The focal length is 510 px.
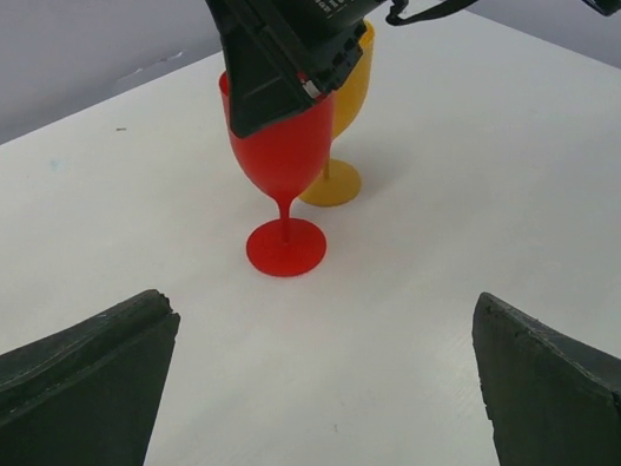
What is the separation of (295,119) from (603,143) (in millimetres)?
429

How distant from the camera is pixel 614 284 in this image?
445mm

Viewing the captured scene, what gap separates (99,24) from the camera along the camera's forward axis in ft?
2.11

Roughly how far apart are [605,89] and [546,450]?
711 millimetres

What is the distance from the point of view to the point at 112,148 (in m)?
0.60

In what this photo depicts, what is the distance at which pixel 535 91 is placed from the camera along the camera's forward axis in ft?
2.18

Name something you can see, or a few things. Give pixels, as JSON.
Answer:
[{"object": "red glass", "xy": [284, 166]}, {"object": "yellow glass", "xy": [343, 107]}]

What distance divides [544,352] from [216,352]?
0.35 meters

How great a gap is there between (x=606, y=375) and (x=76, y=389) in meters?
0.09

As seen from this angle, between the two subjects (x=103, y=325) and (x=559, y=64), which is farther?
(x=559, y=64)

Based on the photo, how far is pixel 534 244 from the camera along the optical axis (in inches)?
18.95

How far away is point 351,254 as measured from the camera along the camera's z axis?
477mm

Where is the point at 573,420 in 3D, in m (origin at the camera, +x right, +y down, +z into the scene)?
(0.043, 0.031, 0.081)

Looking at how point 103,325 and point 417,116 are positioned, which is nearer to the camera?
point 103,325

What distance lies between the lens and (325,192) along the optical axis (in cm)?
53.2

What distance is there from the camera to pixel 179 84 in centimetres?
68.8

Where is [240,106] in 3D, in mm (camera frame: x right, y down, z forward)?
(-44, -80, 329)
